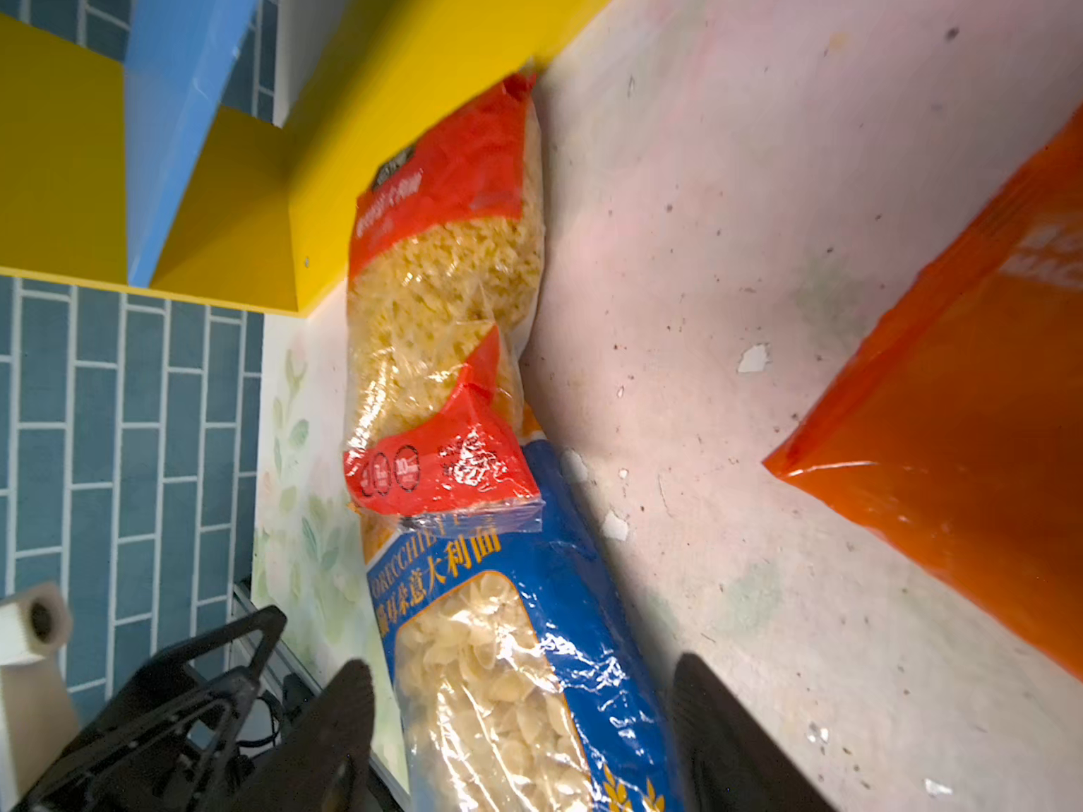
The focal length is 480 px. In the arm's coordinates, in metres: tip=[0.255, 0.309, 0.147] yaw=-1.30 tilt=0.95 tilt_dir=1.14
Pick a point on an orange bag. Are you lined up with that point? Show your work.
Orange bag: pixel (1012, 404)
Where the gripper would land, going straight down: (757, 567)
Offset right in the image ≈ 0.071 m
Offset up in the image ≈ 0.052 m
Image right, in the arm's axes = (cos(yaw), sin(yaw)) = (cos(-1.30), sin(-1.30)) = (0.267, -0.964)
Image up, in the arm's axes = (-sin(yaw), cos(yaw)) = (0.964, 0.267)
Move = offset right · image right + offset up · image up = 0.071 · (0.267, -0.964) + 0.052 · (0.964, 0.267) = (0.069, -0.055) m
Goal = tip + move = (0.255, 0.309) + (0.069, -0.055) = (0.324, 0.254) m
Length of the move = √(0.069² + (-0.055)²) = 0.088 m
Lined up (within 0.02 m)? 0.088 ≥ 0.02, so no
